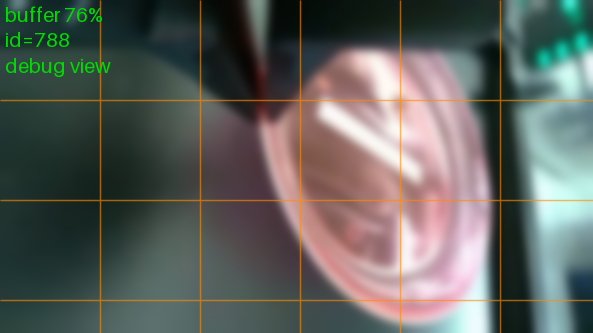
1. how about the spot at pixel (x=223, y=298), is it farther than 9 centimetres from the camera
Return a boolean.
True
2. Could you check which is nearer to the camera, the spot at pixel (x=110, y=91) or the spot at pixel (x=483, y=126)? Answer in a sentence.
Pretty sure it's the spot at pixel (x=110, y=91).
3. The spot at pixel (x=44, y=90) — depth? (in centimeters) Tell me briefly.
About 13.0 centimetres from the camera.
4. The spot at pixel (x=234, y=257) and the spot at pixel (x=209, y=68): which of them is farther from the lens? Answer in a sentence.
The spot at pixel (x=234, y=257) is the more distant one.
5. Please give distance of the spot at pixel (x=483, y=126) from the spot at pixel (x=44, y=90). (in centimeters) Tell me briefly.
Roughly 33.9 centimetres in a straight line.
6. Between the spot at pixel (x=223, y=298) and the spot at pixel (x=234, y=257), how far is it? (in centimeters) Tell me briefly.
Around 1.9 centimetres, point to point.
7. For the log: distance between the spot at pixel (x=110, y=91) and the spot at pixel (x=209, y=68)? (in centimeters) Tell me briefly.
Roughly 10.4 centimetres in a straight line.
